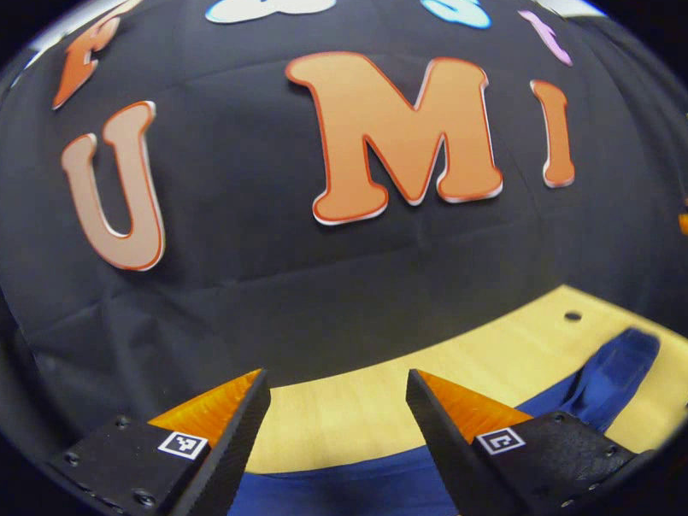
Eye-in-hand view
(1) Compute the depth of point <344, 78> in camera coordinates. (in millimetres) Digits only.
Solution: 320
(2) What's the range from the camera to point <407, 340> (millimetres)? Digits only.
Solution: 567
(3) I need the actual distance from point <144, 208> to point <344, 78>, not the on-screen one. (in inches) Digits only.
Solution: 14.7
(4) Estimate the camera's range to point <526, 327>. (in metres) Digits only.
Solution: 0.585
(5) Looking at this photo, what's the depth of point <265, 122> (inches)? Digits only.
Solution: 13.4
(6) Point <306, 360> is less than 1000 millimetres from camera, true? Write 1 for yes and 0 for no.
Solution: 1
